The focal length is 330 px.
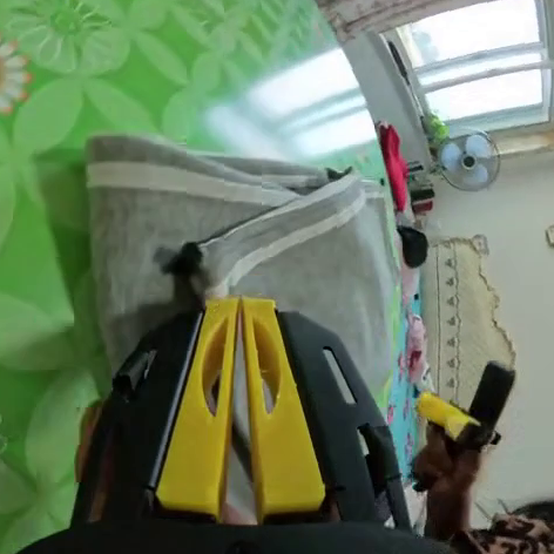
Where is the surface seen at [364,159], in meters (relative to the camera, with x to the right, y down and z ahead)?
(0.230, -0.305, 0.819)

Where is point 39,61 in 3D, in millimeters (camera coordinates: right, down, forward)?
(-160, -159, 165)

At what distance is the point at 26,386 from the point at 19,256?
0.250ft

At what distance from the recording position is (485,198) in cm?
333.8

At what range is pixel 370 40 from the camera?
2191 millimetres

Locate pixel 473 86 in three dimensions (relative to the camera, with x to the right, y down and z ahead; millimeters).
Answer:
(2087, -1988, 2805)

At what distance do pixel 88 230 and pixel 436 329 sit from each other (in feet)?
11.545

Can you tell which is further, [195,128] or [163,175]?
[195,128]

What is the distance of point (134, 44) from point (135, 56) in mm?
16

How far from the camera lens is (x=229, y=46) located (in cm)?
36.6

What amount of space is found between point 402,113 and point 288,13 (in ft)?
8.964

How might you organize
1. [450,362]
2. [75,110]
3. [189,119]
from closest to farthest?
[75,110]
[189,119]
[450,362]

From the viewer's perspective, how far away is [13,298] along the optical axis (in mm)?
146

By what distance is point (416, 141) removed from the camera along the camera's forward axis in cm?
310.5

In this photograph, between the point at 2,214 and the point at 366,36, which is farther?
the point at 366,36

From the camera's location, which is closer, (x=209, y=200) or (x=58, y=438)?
(x=58, y=438)

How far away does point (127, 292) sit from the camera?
18.1 centimetres

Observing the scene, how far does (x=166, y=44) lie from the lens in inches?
10.73

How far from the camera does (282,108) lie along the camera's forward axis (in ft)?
1.501

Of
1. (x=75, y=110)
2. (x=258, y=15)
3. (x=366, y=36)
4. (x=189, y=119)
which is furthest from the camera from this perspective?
(x=366, y=36)

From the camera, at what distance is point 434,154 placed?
10.547 ft

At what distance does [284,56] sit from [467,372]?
10.932 ft

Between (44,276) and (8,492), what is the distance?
5.19 inches
